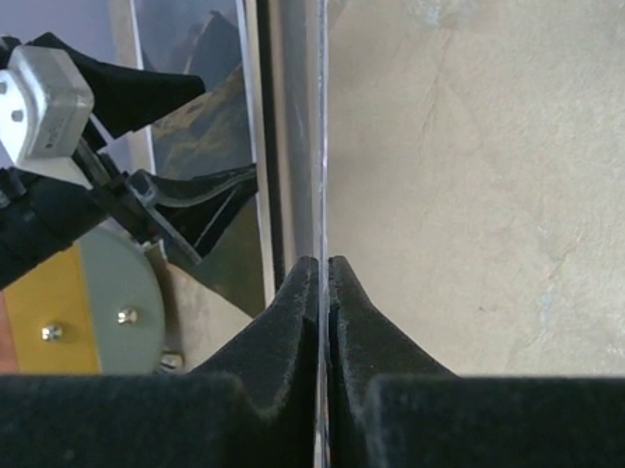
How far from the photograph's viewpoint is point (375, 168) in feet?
1.02

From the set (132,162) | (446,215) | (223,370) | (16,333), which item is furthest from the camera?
(132,162)

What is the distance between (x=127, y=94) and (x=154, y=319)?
0.36 meters

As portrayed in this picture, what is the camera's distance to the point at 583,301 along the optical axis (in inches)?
8.48

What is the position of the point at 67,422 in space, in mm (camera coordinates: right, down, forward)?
(-13, 10, 34)

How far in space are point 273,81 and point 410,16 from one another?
0.15m

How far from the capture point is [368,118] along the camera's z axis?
309 mm

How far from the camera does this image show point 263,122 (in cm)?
40.4

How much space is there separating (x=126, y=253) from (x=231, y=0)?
0.35m

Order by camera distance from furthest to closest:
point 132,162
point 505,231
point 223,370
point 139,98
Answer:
point 132,162, point 139,98, point 505,231, point 223,370

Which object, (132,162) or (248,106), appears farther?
(132,162)

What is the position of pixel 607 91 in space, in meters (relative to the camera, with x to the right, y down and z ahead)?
(0.095, -0.046, 0.191)

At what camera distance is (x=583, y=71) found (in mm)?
197

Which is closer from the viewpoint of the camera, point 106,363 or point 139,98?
point 139,98

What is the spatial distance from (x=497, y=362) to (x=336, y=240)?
0.13 m

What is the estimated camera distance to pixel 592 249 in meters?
0.21

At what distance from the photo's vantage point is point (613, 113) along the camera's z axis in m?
0.19

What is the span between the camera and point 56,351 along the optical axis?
2.173 feet

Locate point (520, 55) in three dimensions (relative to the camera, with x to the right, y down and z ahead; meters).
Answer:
(0.076, -0.066, 0.218)

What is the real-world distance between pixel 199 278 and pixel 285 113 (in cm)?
27.8

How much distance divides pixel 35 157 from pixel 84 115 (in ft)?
0.10

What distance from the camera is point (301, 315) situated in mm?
104

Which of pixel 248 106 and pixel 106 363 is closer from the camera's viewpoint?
pixel 248 106
